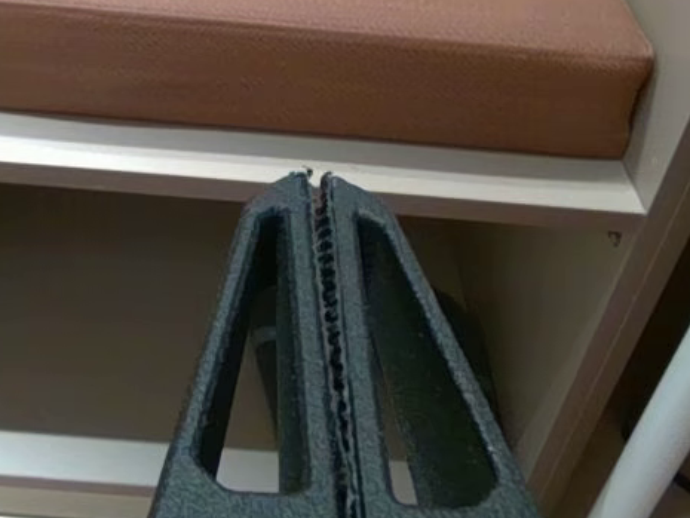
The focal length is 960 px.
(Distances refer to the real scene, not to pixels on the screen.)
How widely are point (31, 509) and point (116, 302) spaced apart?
0.247m

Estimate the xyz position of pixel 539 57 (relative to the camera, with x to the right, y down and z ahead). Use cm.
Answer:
(12.7, -13.5, 66.1)

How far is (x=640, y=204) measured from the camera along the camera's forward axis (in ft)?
2.240

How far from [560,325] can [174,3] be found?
1.342 feet

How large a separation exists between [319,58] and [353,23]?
0.106 ft

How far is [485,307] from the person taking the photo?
40.19 inches

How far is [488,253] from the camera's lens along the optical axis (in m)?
1.022

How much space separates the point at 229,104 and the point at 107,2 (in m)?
0.109

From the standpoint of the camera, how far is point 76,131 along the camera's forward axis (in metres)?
0.652

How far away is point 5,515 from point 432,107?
0.565 m

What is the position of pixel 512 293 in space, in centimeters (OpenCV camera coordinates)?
(15.5, 3.3, 93.7)

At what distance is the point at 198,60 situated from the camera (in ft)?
2.105

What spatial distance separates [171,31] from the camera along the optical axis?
2.058 ft

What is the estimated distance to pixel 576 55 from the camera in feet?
2.178

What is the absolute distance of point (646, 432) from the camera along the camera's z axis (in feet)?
2.373

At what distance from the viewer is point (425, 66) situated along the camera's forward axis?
657 mm

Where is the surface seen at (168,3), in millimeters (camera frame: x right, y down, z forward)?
(-119, -170, 626)

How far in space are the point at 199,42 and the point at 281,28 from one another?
5.5 cm
